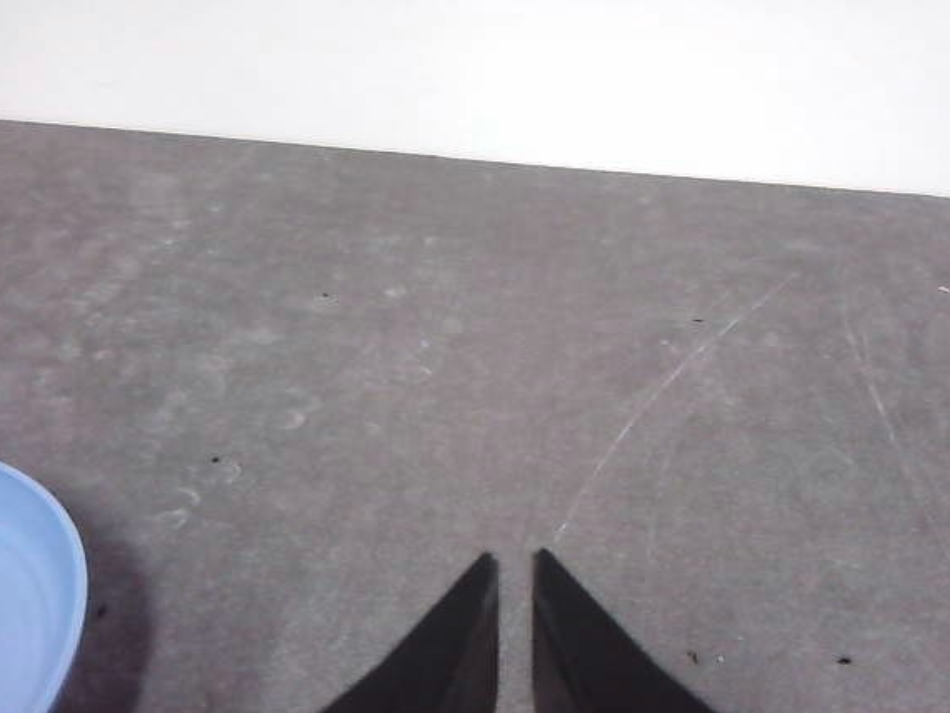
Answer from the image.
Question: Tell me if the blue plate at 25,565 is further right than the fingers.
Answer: no

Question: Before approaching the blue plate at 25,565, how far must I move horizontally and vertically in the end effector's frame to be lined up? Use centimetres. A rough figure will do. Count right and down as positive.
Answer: -16, 7

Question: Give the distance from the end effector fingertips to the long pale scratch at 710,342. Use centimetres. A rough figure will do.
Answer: 34

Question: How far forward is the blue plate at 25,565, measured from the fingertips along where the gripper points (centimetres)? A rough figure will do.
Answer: 11

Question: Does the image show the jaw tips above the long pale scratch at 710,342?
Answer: no

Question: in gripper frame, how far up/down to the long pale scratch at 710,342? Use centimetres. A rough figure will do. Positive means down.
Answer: 6

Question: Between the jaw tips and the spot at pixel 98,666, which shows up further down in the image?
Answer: the spot at pixel 98,666

